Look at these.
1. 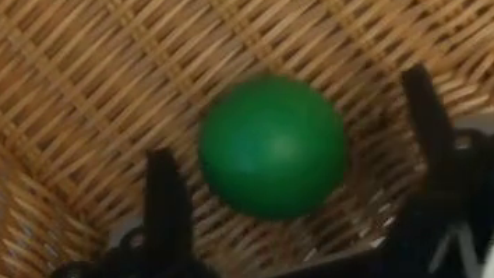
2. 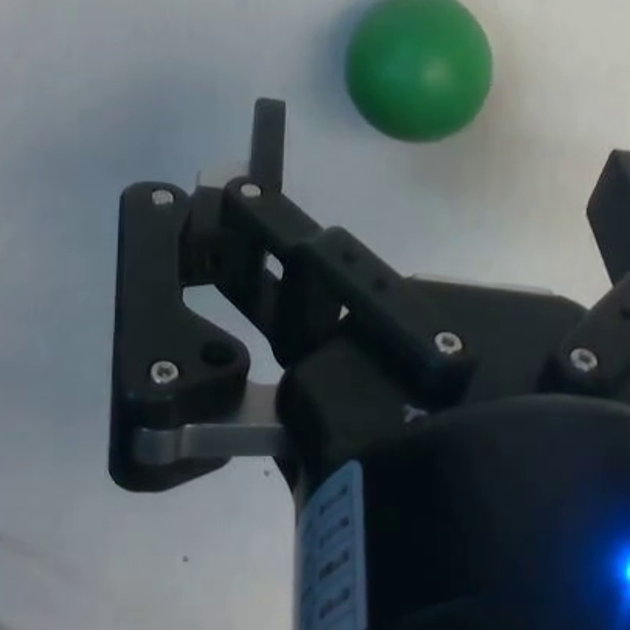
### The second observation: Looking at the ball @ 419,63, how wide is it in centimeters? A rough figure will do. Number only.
4

